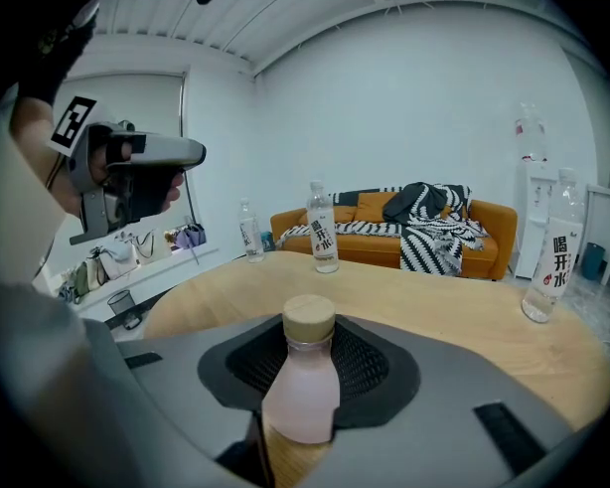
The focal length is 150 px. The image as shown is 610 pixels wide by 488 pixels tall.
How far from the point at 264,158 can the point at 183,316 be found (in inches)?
87.89

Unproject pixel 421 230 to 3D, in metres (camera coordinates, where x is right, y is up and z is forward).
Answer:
(0.682, 0.082, 0.745)

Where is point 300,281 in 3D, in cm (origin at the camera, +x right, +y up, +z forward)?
(-1.1, -9.3, 36.4)

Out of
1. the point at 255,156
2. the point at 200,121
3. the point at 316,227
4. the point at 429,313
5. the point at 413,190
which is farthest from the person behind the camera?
the point at 255,156

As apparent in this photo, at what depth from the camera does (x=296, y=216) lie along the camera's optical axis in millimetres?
1493

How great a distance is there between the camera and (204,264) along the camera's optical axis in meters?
1.46

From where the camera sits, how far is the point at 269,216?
7.107 ft

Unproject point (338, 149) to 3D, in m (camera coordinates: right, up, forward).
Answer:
(0.345, 0.992, 1.409)

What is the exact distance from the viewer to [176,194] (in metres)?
0.15

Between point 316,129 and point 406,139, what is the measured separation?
3.159 feet

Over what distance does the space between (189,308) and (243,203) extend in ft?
1.19

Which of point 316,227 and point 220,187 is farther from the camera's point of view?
point 220,187

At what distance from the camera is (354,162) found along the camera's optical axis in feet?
4.47

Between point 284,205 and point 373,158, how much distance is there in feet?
4.15

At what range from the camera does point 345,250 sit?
997mm

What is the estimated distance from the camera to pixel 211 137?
135.3 centimetres

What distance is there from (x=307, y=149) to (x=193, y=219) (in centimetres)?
158.6

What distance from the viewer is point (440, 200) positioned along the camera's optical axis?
0.78m

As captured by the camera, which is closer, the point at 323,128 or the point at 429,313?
the point at 429,313

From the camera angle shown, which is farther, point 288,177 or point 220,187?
point 288,177

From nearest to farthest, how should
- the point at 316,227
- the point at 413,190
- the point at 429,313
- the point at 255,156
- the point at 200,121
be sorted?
the point at 429,313 < the point at 316,227 < the point at 413,190 < the point at 200,121 < the point at 255,156

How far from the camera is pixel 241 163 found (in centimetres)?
171.5

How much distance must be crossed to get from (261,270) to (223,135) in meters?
1.90
